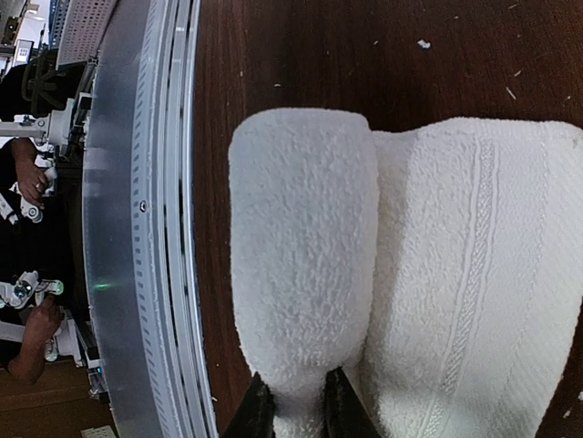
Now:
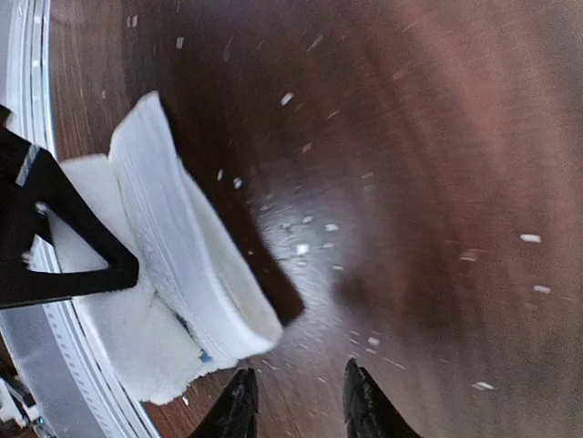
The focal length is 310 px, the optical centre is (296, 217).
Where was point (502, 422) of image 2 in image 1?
out of view
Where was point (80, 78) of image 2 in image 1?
[239, 52]
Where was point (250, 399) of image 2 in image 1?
on the gripper
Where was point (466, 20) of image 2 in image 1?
out of view
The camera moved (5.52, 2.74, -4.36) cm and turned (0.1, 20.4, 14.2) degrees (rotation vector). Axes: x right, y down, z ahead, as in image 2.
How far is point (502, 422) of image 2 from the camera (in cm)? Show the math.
Same point in image 1: out of view, so can't triangulate
Estimated depth ≈ 10.2 cm
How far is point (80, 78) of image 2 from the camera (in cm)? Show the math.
Same point in image 1: (239, 52)
Lens distortion: too large to triangulate
Estimated depth ≈ 17.7 cm
